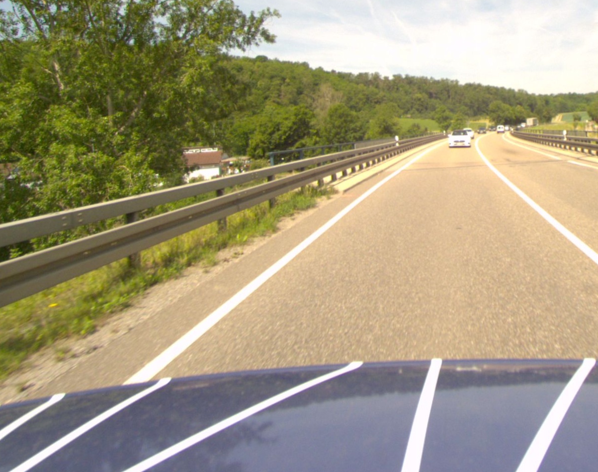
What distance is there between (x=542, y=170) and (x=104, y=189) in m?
19.4

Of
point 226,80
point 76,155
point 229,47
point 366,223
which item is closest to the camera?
point 366,223

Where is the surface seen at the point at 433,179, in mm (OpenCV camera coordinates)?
(4389, -1719, 14411)

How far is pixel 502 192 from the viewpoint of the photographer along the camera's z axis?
411 inches

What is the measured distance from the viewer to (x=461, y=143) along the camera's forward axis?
35.4 meters

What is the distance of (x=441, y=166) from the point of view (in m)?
19.2

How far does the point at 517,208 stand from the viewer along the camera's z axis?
27.2 feet

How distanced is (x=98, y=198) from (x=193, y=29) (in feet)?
35.9

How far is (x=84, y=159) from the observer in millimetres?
22824

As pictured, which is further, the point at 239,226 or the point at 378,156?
the point at 378,156

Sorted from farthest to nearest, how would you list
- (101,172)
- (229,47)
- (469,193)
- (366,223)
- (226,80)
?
(226,80), (229,47), (101,172), (469,193), (366,223)

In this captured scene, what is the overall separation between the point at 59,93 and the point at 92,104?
1490 millimetres

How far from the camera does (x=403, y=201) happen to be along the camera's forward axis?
10398mm

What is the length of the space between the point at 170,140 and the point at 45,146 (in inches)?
223

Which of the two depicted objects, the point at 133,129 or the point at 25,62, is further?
the point at 133,129

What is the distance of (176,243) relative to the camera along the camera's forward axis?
6.10 meters

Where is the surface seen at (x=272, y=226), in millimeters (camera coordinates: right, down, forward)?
(-355, -188, 8504)

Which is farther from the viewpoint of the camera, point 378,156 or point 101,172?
point 101,172

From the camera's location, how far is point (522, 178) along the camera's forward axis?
1297 cm

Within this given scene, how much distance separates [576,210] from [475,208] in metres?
1.98

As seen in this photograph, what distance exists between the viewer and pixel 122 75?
24.4 m

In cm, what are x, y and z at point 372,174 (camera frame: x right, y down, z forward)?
(268, -214, 1646)

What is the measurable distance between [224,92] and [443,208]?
24.9m
